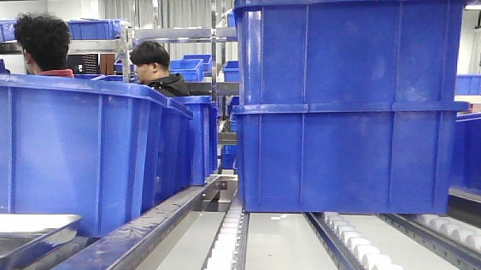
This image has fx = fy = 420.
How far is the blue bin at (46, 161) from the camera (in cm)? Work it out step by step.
Real span: about 14.5 cm
Endpoints: (43, 212), (53, 78)
Span in pixels = sqrt((53 - 43)^2 + (212 - 78)^2) = 134 px
Distance from the camera = focal length * real span / span in pixels = 420 * 14.5 / 134 = 45.4 cm
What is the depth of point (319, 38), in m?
0.659
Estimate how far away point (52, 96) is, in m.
0.448
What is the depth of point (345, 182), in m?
0.704
